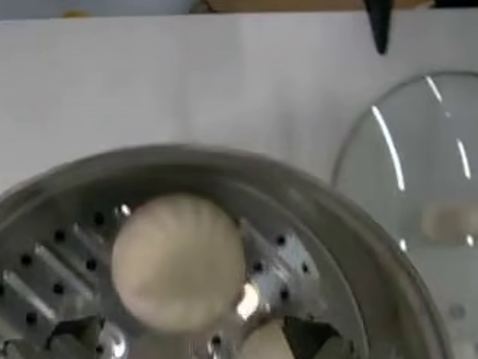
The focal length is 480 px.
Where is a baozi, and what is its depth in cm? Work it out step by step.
Location: (179, 265)
Endpoints: (178, 194), (178, 333)
Apparent size = 333 - 194 = 139 px
Physical size ≈ 7.6 cm
Distance from the camera = focal length × physical size / apparent size = 480 × 7.6 / 139 = 26.2 cm
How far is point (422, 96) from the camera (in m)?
0.477
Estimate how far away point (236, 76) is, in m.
0.445
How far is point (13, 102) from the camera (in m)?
0.409
